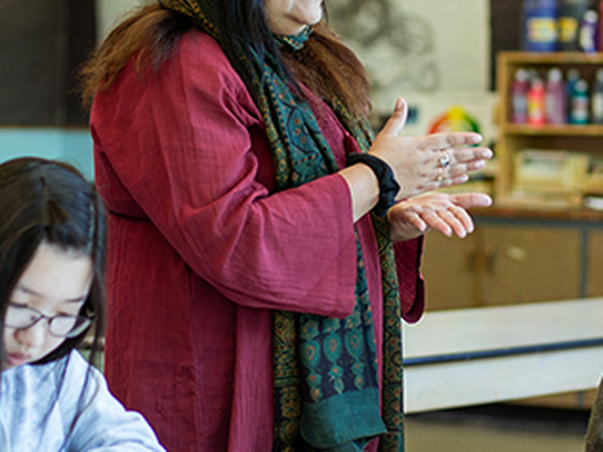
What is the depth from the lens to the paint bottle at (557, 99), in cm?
643.8
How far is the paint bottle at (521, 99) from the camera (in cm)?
650.0
